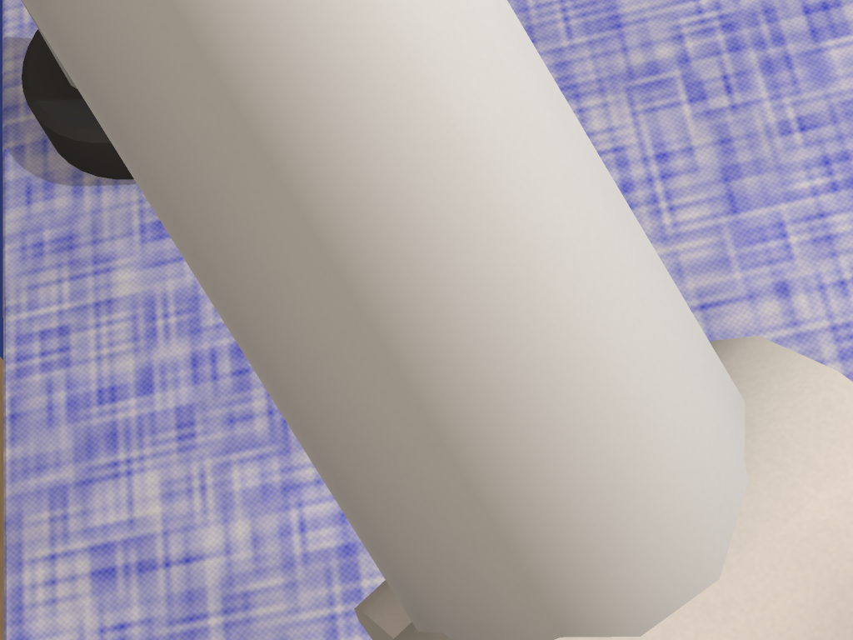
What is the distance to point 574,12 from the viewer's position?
0.803 meters

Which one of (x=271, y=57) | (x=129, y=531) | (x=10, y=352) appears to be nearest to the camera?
(x=271, y=57)

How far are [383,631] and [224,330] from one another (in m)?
0.262

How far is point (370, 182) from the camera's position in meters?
0.217

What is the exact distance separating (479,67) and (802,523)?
7.0 centimetres

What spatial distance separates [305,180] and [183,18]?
2.4 centimetres

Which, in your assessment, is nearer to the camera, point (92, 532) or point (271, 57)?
point (271, 57)

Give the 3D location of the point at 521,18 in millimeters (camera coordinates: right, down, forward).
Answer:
(42, -134, 807)

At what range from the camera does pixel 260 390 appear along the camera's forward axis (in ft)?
2.406

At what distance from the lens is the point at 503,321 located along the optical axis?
0.722 ft

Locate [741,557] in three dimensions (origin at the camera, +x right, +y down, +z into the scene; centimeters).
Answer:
(3.9, 3.0, 22.7)

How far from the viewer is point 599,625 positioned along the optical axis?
0.737ft

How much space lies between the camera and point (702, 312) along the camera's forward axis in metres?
0.711

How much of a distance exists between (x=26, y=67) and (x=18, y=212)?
0.065m

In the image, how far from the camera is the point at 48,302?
77.8 cm

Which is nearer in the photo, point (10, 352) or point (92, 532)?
point (92, 532)

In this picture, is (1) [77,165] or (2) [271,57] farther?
(1) [77,165]

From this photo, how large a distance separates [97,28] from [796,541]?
0.107m

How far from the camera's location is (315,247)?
0.220 metres

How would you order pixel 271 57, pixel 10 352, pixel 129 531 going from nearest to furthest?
pixel 271 57 → pixel 129 531 → pixel 10 352

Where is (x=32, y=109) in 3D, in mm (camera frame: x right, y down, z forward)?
(-172, -92, 794)

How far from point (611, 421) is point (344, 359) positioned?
1.32 inches

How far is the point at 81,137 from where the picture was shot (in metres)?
0.779
